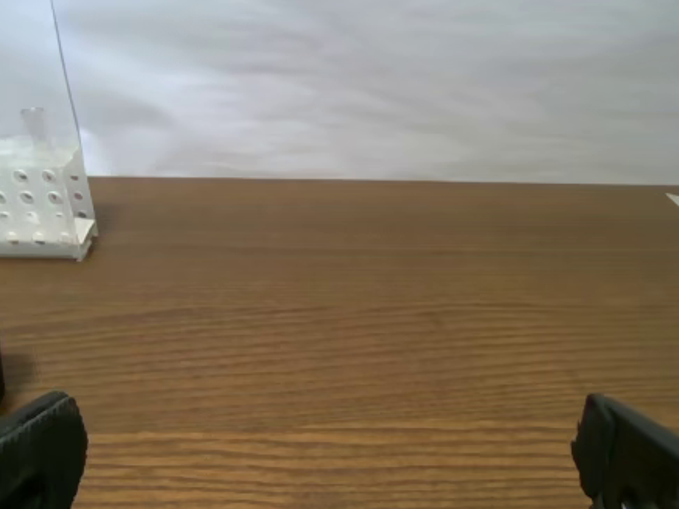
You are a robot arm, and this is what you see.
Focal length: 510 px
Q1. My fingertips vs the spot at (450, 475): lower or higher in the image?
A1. Higher.

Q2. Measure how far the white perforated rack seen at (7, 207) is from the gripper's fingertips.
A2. 16.7 in.

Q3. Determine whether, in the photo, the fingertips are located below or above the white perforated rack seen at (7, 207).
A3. Below.

